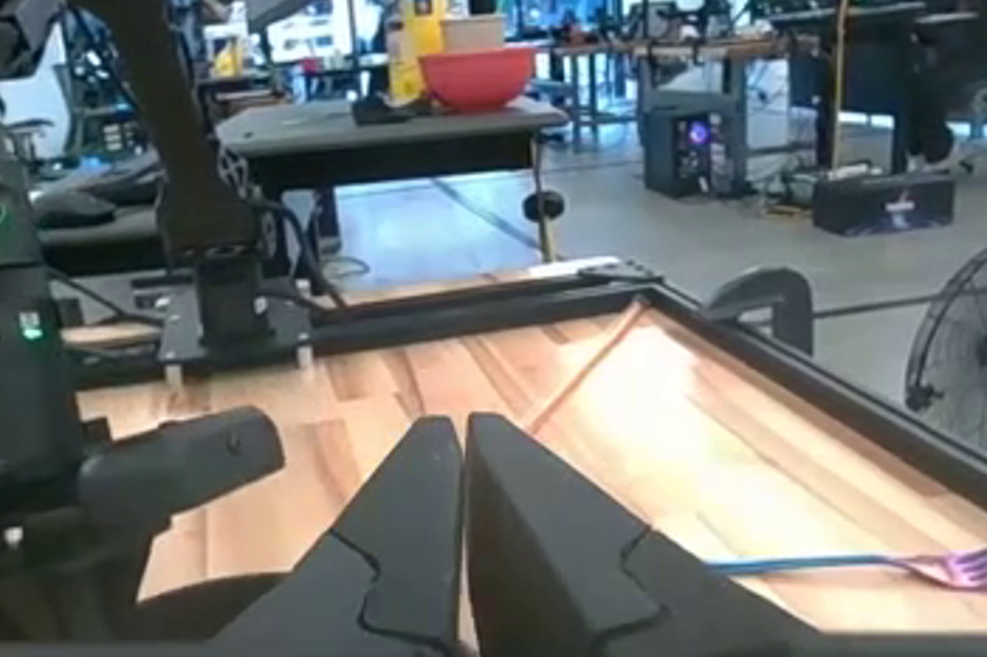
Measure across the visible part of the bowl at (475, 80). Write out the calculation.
Physical size ≈ 12.8 cm
Edge pixels: (427, 84), (532, 77)
Size in the image = √((532 - 427)² + (84 - 77)²) = 105 px
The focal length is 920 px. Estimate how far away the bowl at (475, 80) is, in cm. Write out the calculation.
Distance from the camera = focal length · physical size / size in the image = 920 · 12.8 / 105 = 112.2 cm
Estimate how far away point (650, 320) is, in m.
0.77
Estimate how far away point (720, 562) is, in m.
0.43
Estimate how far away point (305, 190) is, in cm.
107.7
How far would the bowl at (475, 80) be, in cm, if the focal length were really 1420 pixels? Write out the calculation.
Distance from the camera = focal length · physical size / size in the image = 1420 · 12.8 / 105 = 173.1 cm
